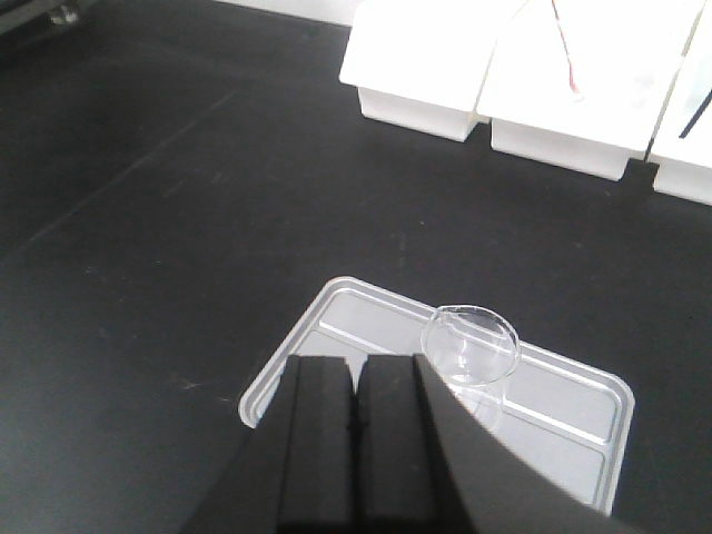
(1) Straight-line distance, the silver tray located at (x=579, y=435) to the black table located at (x=168, y=223)? In cm, please. Format: JSON
Solution: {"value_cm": 40.0}
(2) How far is the silver tray located at (x=579, y=435) from me, looking through this camera? In cm, please. Format: JSON
Solution: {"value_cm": 35.4}
(3) depth of point (x=185, y=73)
In cm, please. Format: JSON
Solution: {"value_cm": 75.5}
(4) point (x=397, y=193) further from lens than point (x=495, y=267)
Format: JSON
Solution: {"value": true}
(5) Between point (x=498, y=350) and point (x=570, y=491), what's the distance? In cm, please. Format: JSON
Solution: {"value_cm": 9.3}
